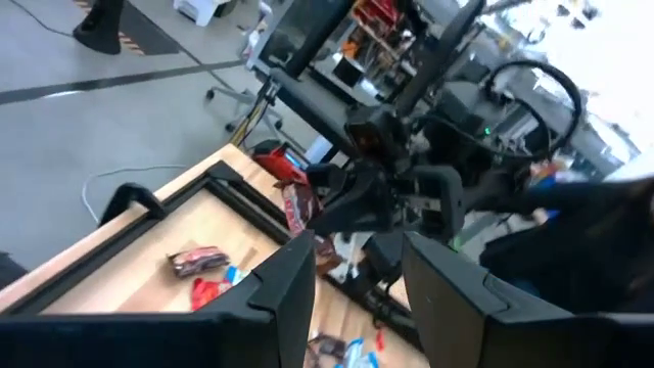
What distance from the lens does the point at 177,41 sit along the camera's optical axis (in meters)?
2.868

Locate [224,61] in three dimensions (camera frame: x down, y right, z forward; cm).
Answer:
(-121.5, -102.1, 319.1)

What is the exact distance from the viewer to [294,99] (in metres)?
0.898

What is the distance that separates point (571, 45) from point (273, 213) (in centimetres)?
465.8

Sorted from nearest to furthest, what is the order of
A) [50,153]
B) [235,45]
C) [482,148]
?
[482,148] → [50,153] → [235,45]

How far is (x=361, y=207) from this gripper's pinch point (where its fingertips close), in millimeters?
188

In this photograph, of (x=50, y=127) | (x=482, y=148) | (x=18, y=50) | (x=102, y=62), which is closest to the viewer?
(x=482, y=148)

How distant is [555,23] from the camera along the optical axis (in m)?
3.947

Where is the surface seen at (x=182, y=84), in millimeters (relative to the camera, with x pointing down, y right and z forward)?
(-771, -1103, 2463)

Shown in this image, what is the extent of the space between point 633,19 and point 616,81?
635mm

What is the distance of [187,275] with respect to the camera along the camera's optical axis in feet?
1.580

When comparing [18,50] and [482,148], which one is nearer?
[482,148]

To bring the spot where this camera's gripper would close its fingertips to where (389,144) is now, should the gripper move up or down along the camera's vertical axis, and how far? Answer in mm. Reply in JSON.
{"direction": "up", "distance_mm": 60}

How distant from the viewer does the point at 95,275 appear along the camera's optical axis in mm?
405

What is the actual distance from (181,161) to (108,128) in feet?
1.267

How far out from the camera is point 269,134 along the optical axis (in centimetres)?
261.5

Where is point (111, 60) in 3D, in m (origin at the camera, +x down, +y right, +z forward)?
(-0.823, -1.418, 2.130)

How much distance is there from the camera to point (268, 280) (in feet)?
0.230

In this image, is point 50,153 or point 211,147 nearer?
point 50,153

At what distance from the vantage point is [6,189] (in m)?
1.208

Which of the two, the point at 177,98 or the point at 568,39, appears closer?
the point at 177,98

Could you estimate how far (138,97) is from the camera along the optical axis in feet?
6.700

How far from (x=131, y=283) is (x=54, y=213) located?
1146 millimetres

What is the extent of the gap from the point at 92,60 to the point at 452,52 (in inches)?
85.90

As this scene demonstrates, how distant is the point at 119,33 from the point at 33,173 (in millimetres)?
1335

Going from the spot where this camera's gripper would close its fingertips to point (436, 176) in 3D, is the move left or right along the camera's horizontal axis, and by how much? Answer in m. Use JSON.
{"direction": "right", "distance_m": 0.076}

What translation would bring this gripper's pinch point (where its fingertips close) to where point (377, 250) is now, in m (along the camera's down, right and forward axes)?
(0.096, 0.076, 0.488)
